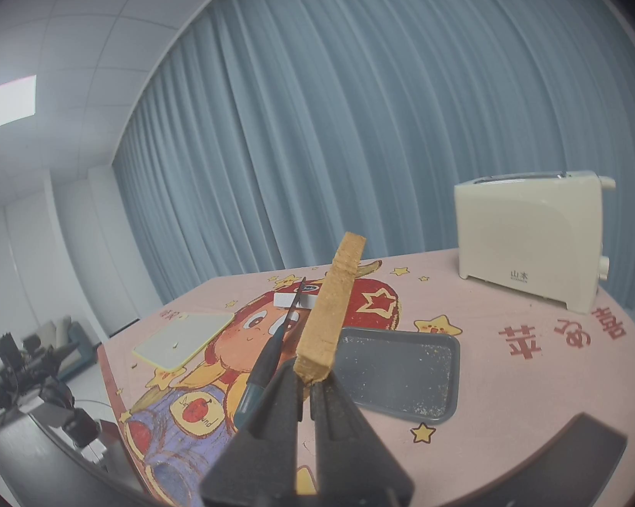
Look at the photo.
Does the grey tray at (395, 365) sit beyond the 0.1 m mark from the camera? Yep.
Does point (150, 270) sit beyond the 2 m mark from the camera? Yep.
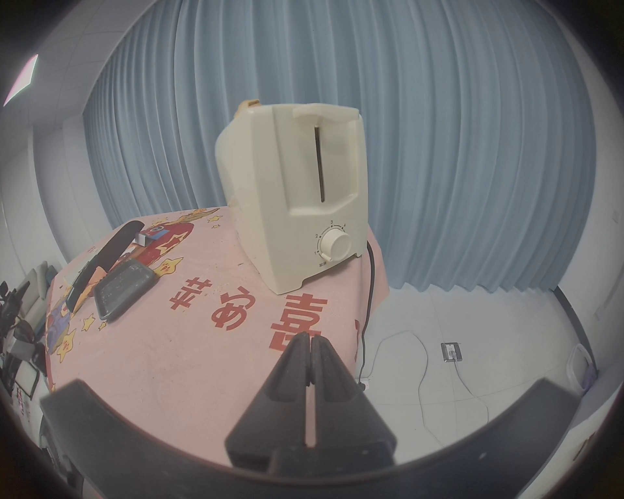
Does the toaster at (296, 194) sit beyond the 0.2 m mark from the camera? Nope.
Does point (412, 236) sit beyond the 2 m mark from the camera? Nope.
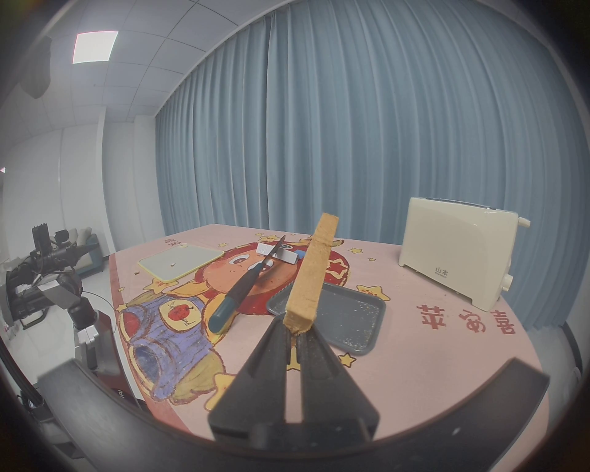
Does point (228, 116) sit beyond the 0.5 m mark from the camera? Yep.
Does point (210, 307) sit beyond the 0.5 m mark from the camera? Nope.
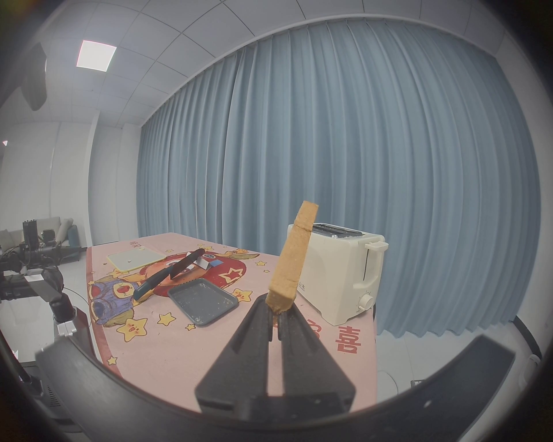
Does point (260, 280) sit beyond the 0.2 m mark from the camera? Yep.
Does point (215, 131) sit beyond the 0.7 m mark from the camera? Yep.
